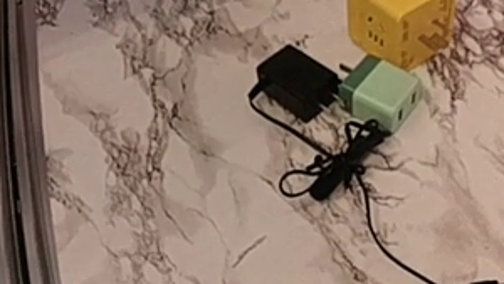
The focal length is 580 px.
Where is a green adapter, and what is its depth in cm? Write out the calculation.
Location: (380, 93)
Edges: (352, 72), (407, 115)
Apparent size = √((407 − 352)² + (115 − 72)²) = 70 px
Actual size ≈ 4.8 cm
Distance from the camera = focal length × actual size ÷ apparent size = 580 × 4.8 ÷ 70 = 39.8 cm
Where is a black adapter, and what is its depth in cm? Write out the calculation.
Location: (294, 79)
Edges: (266, 59), (328, 104)
Apparent size = √((328 − 266)² + (104 − 59)²) = 77 px
Actual size ≈ 5.5 cm
Distance from the camera = focal length × actual size ÷ apparent size = 580 × 5.5 ÷ 77 = 41.4 cm
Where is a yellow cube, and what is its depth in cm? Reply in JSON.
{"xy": [402, 5], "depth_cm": 38.4}
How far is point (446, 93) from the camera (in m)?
0.404
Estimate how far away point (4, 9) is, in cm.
57.9
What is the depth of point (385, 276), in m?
0.322
